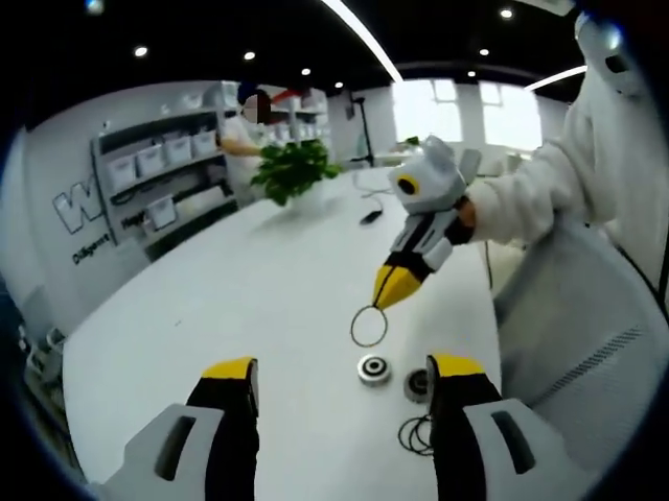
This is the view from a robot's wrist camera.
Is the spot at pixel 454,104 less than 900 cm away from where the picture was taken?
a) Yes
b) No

a) Yes

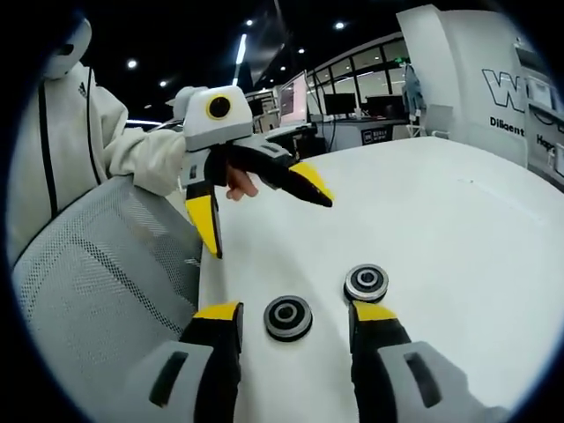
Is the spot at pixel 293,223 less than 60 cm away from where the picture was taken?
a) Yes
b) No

a) Yes

